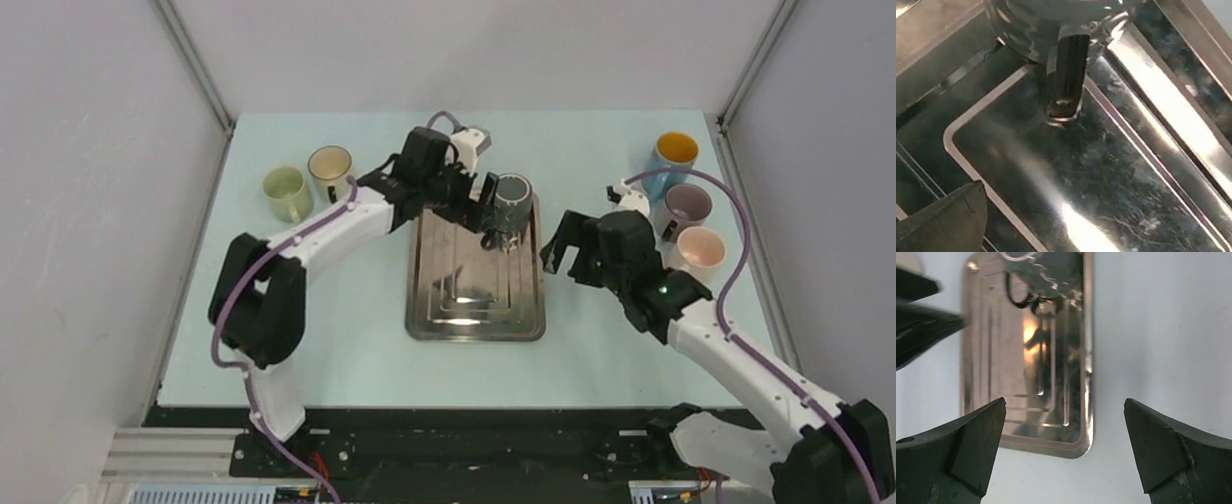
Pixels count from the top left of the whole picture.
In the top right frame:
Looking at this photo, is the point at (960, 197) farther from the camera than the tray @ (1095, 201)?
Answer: no
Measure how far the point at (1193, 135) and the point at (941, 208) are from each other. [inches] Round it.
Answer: 8in
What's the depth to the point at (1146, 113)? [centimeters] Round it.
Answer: 28cm
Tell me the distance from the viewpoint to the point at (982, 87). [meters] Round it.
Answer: 0.27m
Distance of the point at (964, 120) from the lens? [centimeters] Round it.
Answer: 27cm
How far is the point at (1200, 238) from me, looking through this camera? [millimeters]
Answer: 281mm
